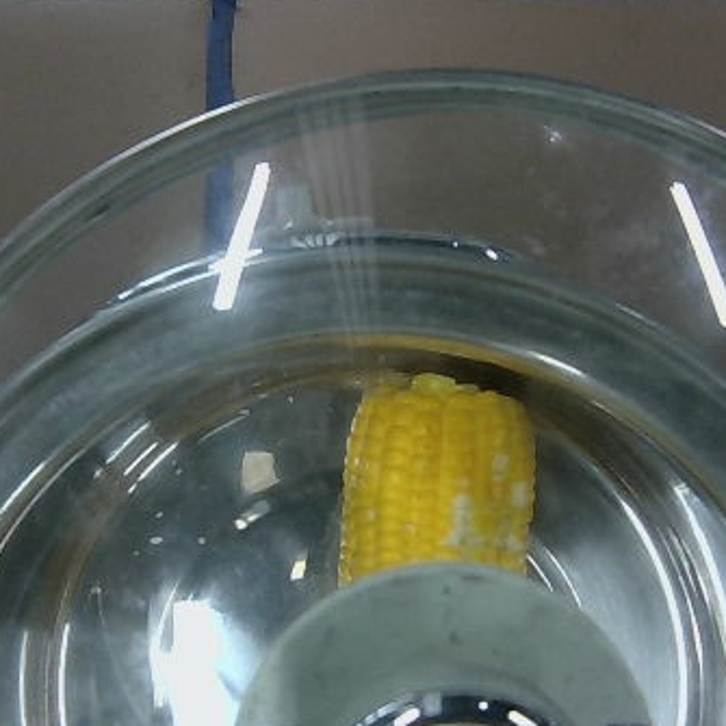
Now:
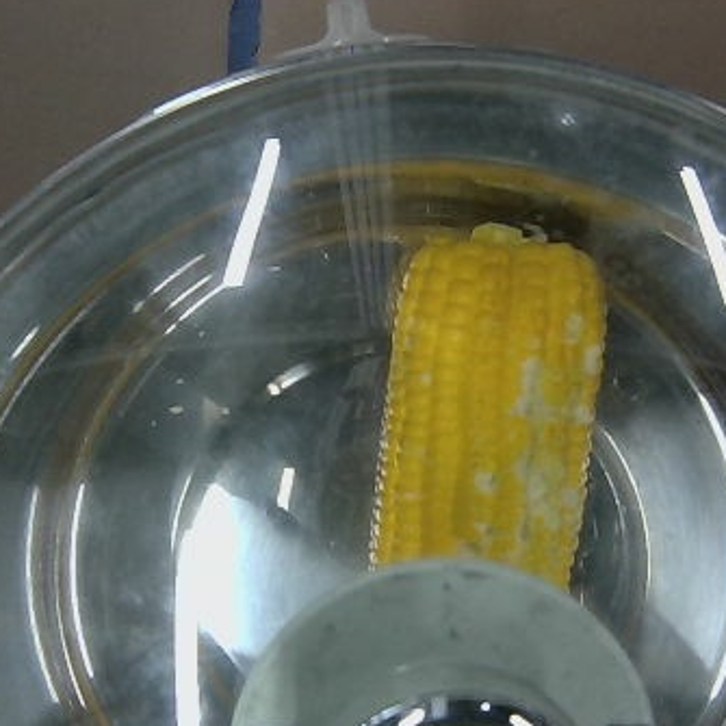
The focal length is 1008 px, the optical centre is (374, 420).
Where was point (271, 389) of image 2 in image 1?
[239, 523]
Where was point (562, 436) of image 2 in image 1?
[494, 563]
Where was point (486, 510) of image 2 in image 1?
hidden
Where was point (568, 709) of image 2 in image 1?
moved
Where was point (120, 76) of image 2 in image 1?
[104, 239]
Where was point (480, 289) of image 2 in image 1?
[414, 434]
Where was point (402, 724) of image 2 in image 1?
moved
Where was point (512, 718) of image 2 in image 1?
moved
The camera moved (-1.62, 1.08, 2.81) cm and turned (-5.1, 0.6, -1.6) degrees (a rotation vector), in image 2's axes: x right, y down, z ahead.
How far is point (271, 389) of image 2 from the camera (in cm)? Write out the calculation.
Same point in image 1: (239, 523)
Lens distortion: small
Without the rotation = (239, 523) rotated by (5.1, -0.6, 1.6) degrees = (227, 429)
Disparity in x = 227 - 271 = -44 px
Pixels from centre = 227 - 374 = -147 px
Depth = (focal length * move right - pixels from centre * move ahead) / disparity = (1008 * (-1.62) - (-147) * 2.81) / (-44) = (-1632.96 - (-413.07)) / (-44) = -1219.89 / (-44) = 27.7 cm
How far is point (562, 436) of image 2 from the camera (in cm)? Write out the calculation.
Same point in image 1: (494, 563)
Lens distortion: small
Without the rotation = (494, 563) rotated by (5.1, -0.6, 1.6) degrees = (480, 475)
Disparity in x = 480 - 562 = -82 px
Pixels from centre = 480 - 374 = 106 px
Depth = (focal length * move right - pixels from centre * move ahead) / disparity = (1008 * (-1.62) - 106 * 2.81) / (-82) = (-1632.96 - 297.86) / (-82) = -1930.82 / (-82) = 23.5 cm
